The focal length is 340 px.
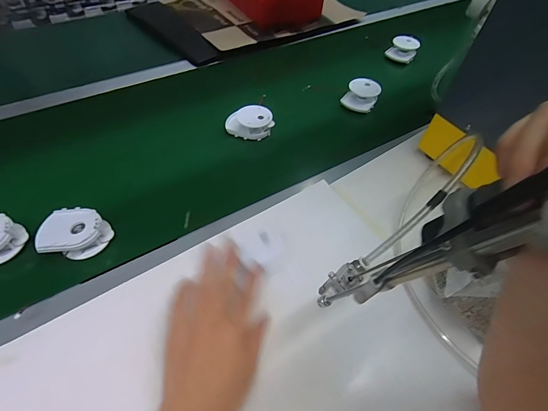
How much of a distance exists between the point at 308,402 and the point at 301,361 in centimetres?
4.5

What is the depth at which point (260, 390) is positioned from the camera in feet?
1.333

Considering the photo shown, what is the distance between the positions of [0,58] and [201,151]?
5.057 feet

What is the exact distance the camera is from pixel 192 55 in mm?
764

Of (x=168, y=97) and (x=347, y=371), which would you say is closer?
(x=347, y=371)

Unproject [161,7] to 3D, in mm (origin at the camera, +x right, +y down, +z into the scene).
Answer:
(-303, -533, 903)

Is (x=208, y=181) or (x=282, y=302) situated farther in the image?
(x=208, y=181)

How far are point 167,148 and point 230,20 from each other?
0.382 m

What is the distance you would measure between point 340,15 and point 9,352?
1061mm

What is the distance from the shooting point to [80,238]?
428 millimetres

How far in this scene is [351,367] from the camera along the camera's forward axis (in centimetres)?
40.2

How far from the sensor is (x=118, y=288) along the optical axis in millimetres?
396

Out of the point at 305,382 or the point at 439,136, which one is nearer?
the point at 305,382

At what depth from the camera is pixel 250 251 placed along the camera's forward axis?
438 mm

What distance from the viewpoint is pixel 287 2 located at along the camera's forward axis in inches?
31.67

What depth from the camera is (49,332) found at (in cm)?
34.5

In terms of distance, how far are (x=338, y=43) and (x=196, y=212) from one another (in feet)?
1.757

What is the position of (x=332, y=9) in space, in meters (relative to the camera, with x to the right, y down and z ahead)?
(0.175, -0.585, 1.001)

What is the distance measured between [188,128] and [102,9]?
1547 millimetres

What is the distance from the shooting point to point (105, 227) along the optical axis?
0.452m

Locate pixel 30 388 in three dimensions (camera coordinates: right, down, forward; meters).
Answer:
(-0.236, 0.178, 0.326)

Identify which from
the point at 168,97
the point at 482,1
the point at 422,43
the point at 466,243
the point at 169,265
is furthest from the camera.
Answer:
the point at 422,43

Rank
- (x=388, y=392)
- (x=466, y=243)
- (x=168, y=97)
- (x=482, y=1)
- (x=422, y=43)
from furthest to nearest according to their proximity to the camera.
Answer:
(x=422, y=43)
(x=168, y=97)
(x=482, y=1)
(x=388, y=392)
(x=466, y=243)
